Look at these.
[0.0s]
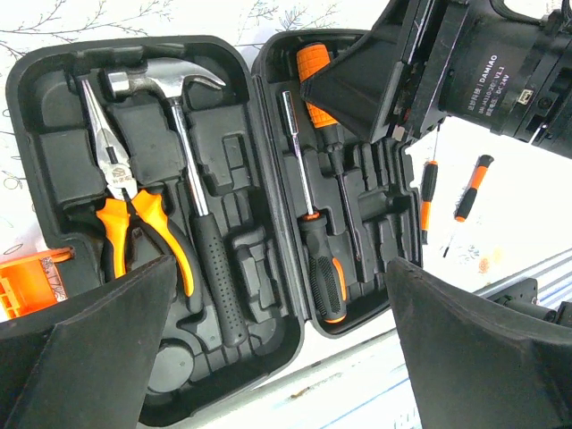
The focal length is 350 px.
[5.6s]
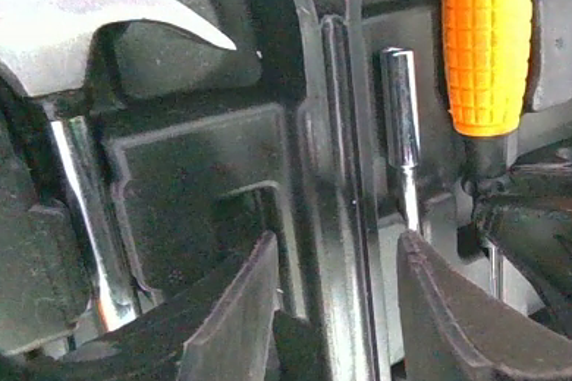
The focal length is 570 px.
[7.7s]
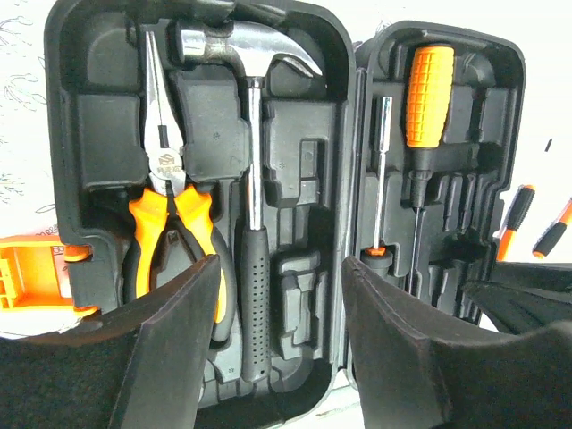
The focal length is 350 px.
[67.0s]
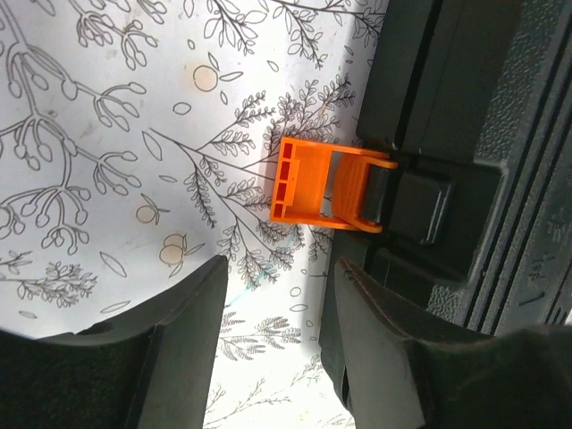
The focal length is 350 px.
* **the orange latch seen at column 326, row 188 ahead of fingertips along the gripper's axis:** 36 millimeters
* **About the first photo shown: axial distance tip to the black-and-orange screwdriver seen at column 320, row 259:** 79 millimeters
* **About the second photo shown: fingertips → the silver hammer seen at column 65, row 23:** 80 millimeters
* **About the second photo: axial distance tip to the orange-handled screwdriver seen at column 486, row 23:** 60 millimeters
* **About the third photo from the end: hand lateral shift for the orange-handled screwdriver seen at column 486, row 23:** Right: 45 millimeters
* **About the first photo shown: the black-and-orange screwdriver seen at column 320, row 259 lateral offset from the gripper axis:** Right: 31 millimeters
